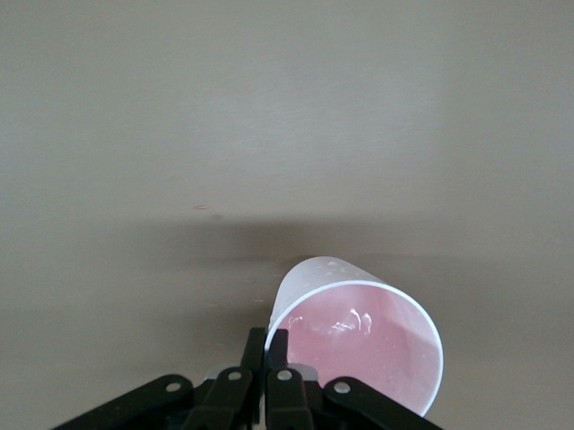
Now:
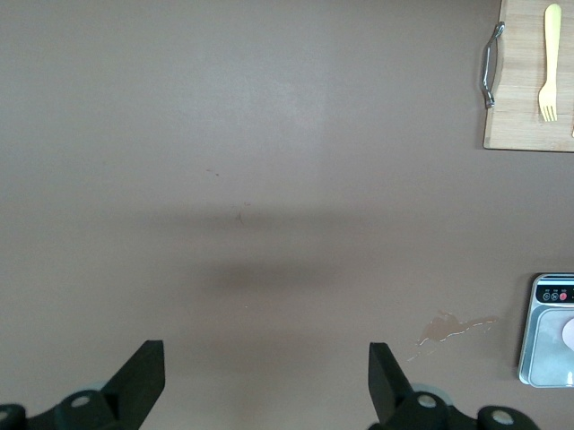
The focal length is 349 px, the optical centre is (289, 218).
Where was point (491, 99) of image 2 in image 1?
out of view
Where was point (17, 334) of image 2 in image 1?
out of view
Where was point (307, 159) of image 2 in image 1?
[407, 177]
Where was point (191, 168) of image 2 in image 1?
[161, 203]
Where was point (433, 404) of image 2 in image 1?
on the gripper
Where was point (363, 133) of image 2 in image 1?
[529, 118]
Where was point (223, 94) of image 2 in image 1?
[227, 42]
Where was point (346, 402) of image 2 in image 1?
out of view
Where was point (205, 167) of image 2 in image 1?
[191, 200]
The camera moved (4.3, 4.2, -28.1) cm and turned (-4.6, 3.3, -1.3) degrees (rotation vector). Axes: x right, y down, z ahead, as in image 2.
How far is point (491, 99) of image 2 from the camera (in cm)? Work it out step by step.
Match in image 1: out of view, so can't triangulate
Depth ≈ 52.2 cm
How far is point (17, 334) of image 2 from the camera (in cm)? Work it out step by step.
Match in image 1: out of view, so can't triangulate
Depth ≈ 54.7 cm
